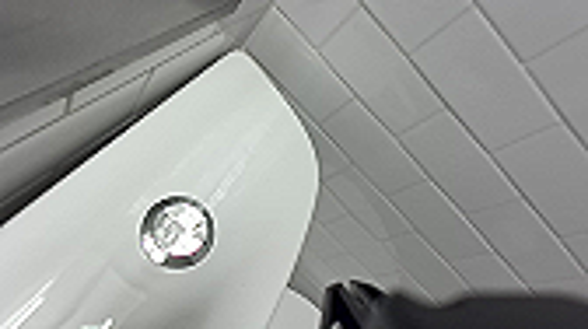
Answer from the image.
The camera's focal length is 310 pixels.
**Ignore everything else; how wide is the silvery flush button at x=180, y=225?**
Approximately 53 millimeters.

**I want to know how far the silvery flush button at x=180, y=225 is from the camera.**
Approximately 249 millimeters.

